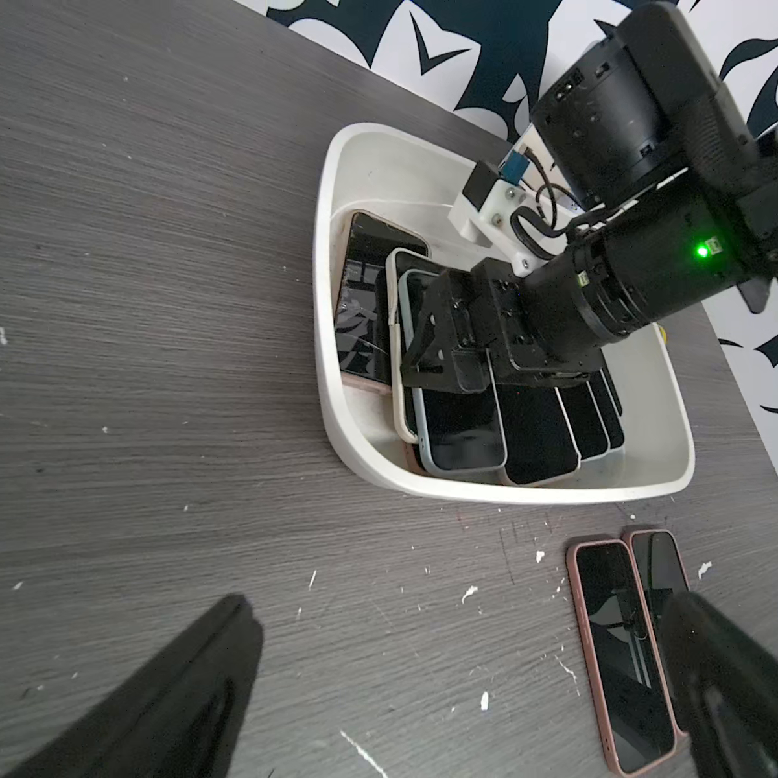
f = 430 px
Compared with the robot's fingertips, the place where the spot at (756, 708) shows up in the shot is lower.
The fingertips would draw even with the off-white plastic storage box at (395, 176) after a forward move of 34.9 centimeters.
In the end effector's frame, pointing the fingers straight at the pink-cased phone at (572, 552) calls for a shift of 10.2 centimeters right and 20.1 centimeters down.
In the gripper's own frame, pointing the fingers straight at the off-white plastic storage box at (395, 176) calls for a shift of 4.8 centimeters left and 6.2 centimeters up.
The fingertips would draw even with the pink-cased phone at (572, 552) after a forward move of 20.0 centimeters.
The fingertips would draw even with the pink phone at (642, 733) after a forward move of 11.7 centimeters.
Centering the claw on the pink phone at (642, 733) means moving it 14.5 centimeters right and 28.9 centimeters down.
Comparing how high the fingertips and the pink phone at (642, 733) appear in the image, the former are higher.
